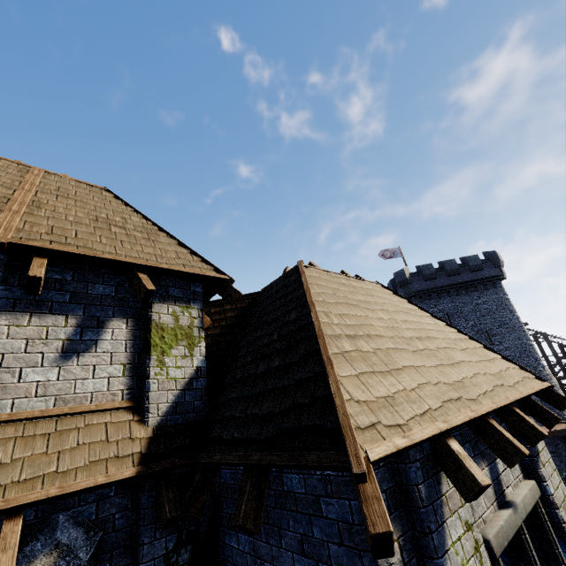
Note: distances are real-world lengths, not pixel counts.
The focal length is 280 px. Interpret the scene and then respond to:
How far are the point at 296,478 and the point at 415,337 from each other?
3.27m

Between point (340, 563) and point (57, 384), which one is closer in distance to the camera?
point (340, 563)

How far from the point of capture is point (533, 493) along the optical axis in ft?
14.6

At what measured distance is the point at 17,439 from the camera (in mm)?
3369

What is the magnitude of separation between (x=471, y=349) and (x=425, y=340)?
1.78 meters

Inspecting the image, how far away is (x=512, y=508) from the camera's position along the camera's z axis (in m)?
3.88

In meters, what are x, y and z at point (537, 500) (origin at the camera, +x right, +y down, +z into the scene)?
(4.06, 3.48, 4.52)

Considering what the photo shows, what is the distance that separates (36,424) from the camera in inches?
140

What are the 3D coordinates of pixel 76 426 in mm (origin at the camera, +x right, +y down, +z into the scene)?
(-2741, 1907, 3756)

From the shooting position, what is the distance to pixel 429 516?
2.70 meters

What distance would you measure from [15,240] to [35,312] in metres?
1.03

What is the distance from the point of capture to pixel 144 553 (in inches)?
141

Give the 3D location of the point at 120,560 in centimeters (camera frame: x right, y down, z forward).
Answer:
(-204, 349, 356)

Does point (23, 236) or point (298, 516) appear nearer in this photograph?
point (298, 516)

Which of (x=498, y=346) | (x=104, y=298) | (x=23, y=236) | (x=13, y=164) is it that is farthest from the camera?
(x=498, y=346)

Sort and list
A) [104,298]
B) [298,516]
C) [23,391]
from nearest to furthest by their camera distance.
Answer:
[298,516] → [23,391] → [104,298]

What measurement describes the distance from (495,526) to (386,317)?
3.10 m

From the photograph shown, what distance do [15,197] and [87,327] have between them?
8.63ft

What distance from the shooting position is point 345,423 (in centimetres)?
232

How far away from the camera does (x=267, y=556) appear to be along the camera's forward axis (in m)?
3.41

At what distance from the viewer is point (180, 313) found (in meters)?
5.19

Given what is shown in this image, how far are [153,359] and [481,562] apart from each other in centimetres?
474

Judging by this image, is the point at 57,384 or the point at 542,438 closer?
the point at 57,384
